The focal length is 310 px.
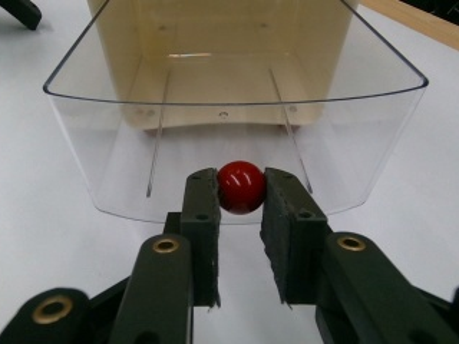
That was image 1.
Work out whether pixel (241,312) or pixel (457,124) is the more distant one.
pixel (457,124)
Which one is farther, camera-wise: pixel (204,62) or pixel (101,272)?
pixel (204,62)
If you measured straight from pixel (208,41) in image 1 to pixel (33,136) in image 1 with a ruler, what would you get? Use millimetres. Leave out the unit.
168
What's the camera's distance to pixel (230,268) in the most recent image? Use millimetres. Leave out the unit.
156
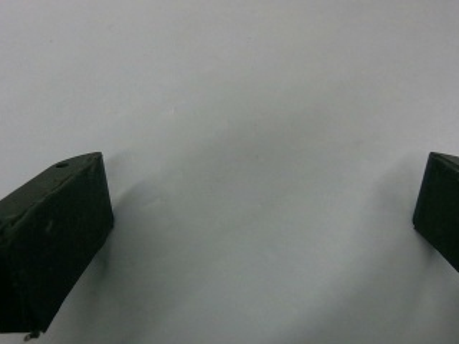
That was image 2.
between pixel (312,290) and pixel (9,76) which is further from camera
pixel (9,76)
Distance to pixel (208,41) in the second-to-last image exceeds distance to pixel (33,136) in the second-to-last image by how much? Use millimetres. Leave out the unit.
72
